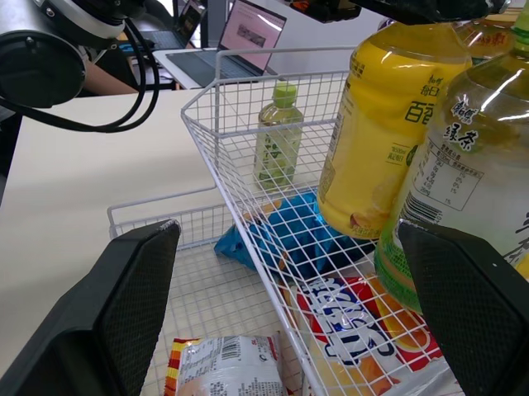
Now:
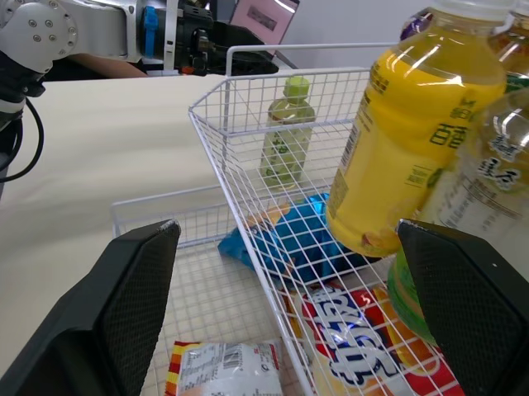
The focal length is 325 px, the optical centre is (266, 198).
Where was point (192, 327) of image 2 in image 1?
[190, 324]
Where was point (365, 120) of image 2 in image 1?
[347, 105]
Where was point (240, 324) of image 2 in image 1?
[237, 320]
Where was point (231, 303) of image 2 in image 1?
[229, 300]
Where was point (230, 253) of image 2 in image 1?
[226, 253]
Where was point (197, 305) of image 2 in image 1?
[196, 304]
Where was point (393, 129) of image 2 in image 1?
[371, 109]
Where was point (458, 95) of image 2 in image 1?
[426, 73]
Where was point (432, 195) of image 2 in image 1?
[409, 169]
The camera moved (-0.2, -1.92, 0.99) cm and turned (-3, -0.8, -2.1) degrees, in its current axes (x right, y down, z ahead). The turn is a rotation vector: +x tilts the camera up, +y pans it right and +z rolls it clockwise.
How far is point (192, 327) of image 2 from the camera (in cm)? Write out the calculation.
Match in image 1: (190, 324)
Lens distortion: small
Corrected for the turn = (190, 324) rotated by (3, 0.8, 2.1) degrees = (192, 302)
Parallax in y = 302 - 327 = -25 px
Pixels from centre = 302 - 198 = 104 px
Depth = (focal length * move down - pixels from centre * move ahead) / parallax = (325 * (-1.92) - 104 * 0.99) / (-25) = (-624 - 102.96) / (-25) = -726.96 / (-25) = 29.1 cm
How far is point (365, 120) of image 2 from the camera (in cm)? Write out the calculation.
Match in image 1: (347, 105)
Lens distortion: small
Corrected for the turn = (347, 105) rotated by (3, 0.8, 2.1) degrees = (357, 89)
Parallax in y = 89 - 120 = -31 px
Pixels from centre = 89 - 198 = -109 px
Depth = (focal length * move down - pixels from centre * move ahead) / parallax = (325 * (-1.92) - (-109) * 0.99) / (-31) = (-624 - (-107.91)) / (-31) = -516.09 / (-31) = 16.6 cm
